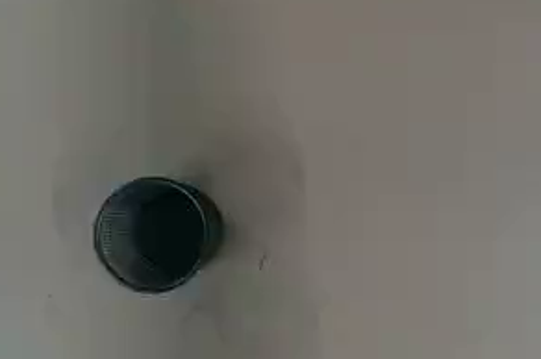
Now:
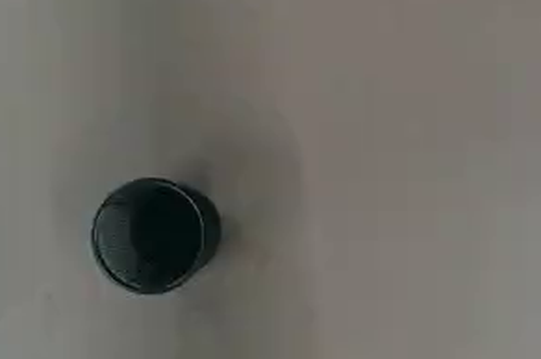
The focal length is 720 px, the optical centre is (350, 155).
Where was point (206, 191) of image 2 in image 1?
[208, 191]
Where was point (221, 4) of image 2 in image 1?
[224, 4]
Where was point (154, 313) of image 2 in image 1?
[157, 313]
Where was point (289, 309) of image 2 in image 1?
[291, 310]
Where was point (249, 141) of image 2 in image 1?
[251, 141]
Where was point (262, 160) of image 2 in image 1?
[264, 160]
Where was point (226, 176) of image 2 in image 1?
[229, 176]
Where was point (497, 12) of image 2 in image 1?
[500, 12]
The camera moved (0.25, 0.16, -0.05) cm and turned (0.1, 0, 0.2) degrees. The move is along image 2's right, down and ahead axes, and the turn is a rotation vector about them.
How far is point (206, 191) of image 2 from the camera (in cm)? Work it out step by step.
Same point in image 1: (208, 191)
Lens distortion: small
Corrected for the turn = (208, 191) rotated by (-0.1, 0, -0.2) degrees = (208, 193)
Disparity in x = 208 - 206 = 2 px, too small to triangulate
Depth by eye ≈ 65.5 cm
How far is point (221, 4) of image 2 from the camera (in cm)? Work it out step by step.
Same point in image 1: (224, 4)
Lens distortion: small
Corrected for the turn = (224, 4) rotated by (-0.1, 0, -0.2) degrees = (224, 6)
Disparity in x = 224 - 221 = 3 px, too small to triangulate
Depth by eye ≈ 66.7 cm
